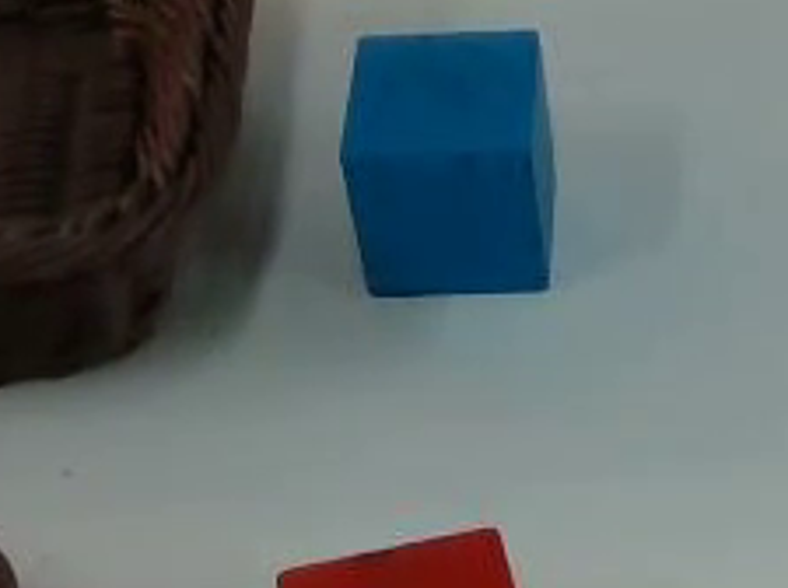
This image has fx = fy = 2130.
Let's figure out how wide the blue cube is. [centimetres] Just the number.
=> 5.3
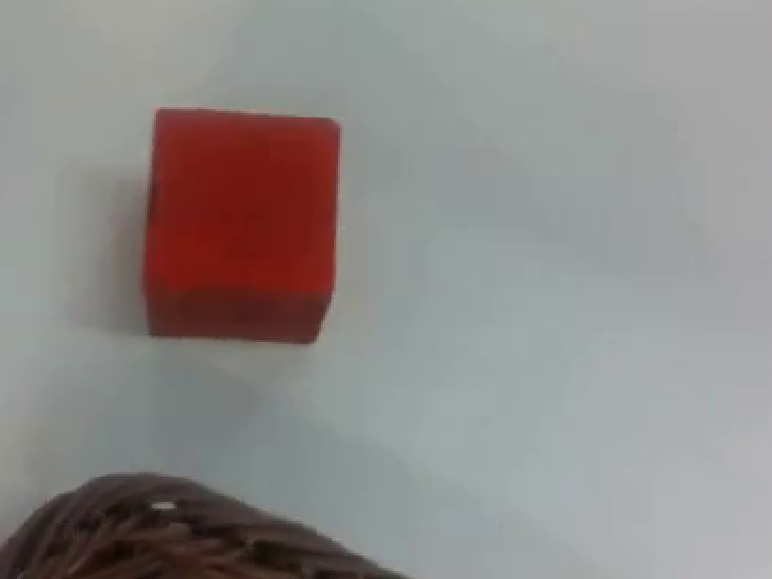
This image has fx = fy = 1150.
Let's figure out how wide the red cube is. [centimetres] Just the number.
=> 4.7
